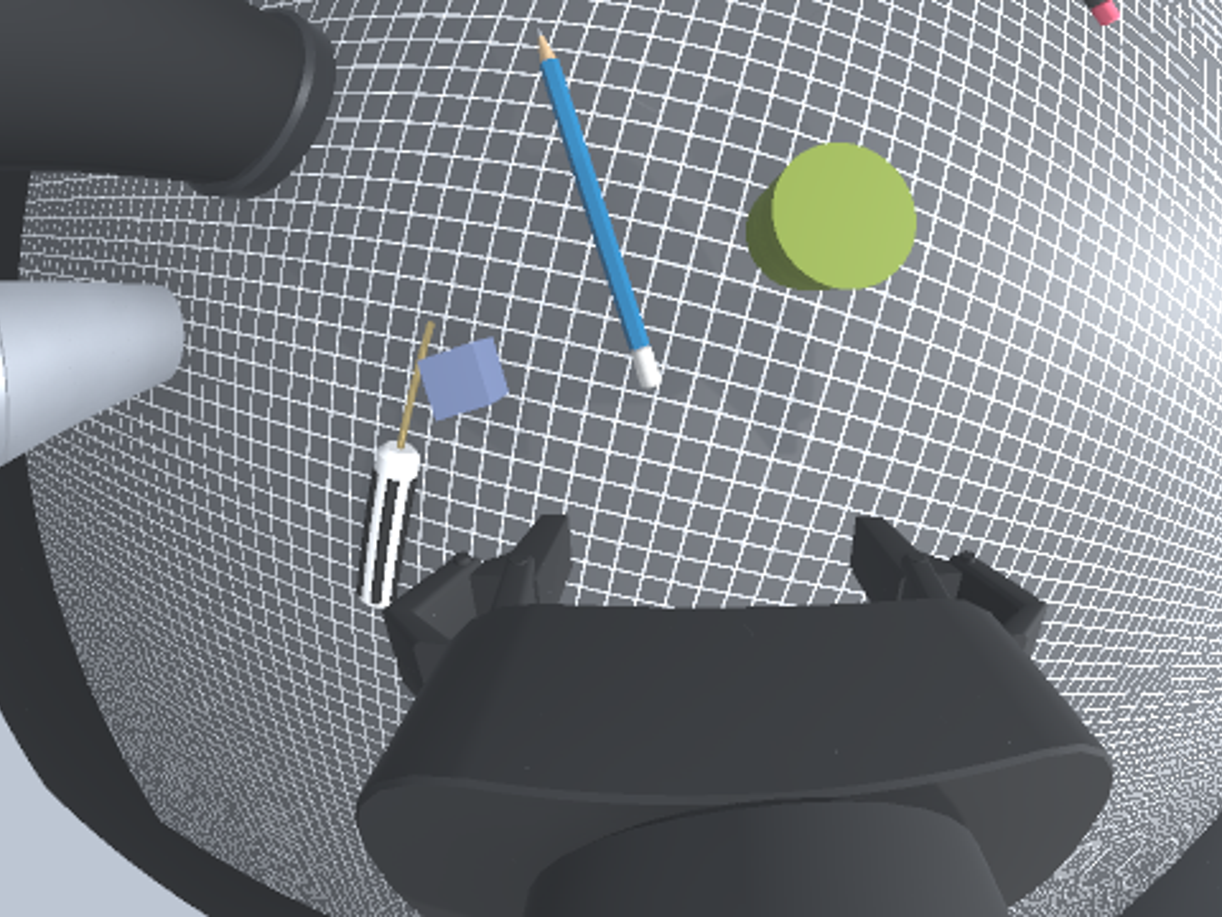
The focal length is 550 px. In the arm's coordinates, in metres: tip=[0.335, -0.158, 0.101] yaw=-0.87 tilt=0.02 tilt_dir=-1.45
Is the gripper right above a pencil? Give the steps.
Pencil: at (596, 217)
Spot straight below the gripper: (704, 485)
Offset right in the picture ≈ -0.039 m
Offset up in the picture ≈ 0.101 m
Picture right, in the arm's axes = (cos(yaw), sin(yaw)) = (cos(-0.87), sin(-0.87)) = (0.645, -0.764)
Picture up, in the arm's axes = (-sin(yaw), cos(yaw)) = (0.764, 0.645)
Move = offset right · picture right + offset up · picture up = -0.039 · (0.645, -0.764) + 0.101 · (0.764, 0.645) = (0.052, 0.095) m
Goal = tip + move = (0.335, -0.158) + (0.052, 0.095) = (0.387, -0.063) m
Length of the move = √(0.052² + 0.095²) = 0.108 m
Lined up (within 0.02 m)? 0.108 ≥ 0.02, so no
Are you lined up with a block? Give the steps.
Block: at (464, 378)
Spot straight below the gripper: (704, 485)
Offset right in the picture ≈ -0.085 m
Offset up in the picture ≈ 0.047 m
Picture right, in the arm's axes = (cos(yaw), sin(yaw)) = (cos(-0.87), sin(-0.87)) = (0.645, -0.764)
Picture up, in the arm's axes = (-sin(yaw), cos(yaw)) = (0.764, 0.645)
Move = offset right · picture right + offset up · picture up = -0.085 · (0.645, -0.764) + 0.047 · (0.764, 0.645) = (-0.019, 0.095) m
Goal = tip + move = (0.335, -0.158) + (-0.019, 0.095) = (0.316, -0.063) m
Length of the move = √((-0.019)² + 0.095²) = 0.097 m
Lined up (within 0.02 m)? 0.097 ≥ 0.02, so no
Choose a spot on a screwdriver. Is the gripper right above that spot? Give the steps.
Screwdriver: at (390, 505)
Spot straight below the gripper: (704, 485)
Offset right in the picture ≈ -0.125 m
Offset up in the picture ≈ -0.002 m
Picture right, in the arm's axes = (cos(yaw), sin(yaw)) = (cos(-0.87), sin(-0.87)) = (0.645, -0.764)
Picture up, in the arm's axes = (-sin(yaw), cos(yaw)) = (0.764, 0.645)
Move = offset right · picture right + offset up · picture up = -0.125 · (0.645, -0.764) + (-0.002) · (0.764, 0.645) = (-0.082, 0.094) m
Goal = tip + move = (0.335, -0.158) + (-0.082, 0.094) = (0.253, -0.064) m
Length of the move = √((-0.082)² + 0.094²) = 0.125 m
Lined up (within 0.02 m)? 0.125 ≥ 0.02, so no
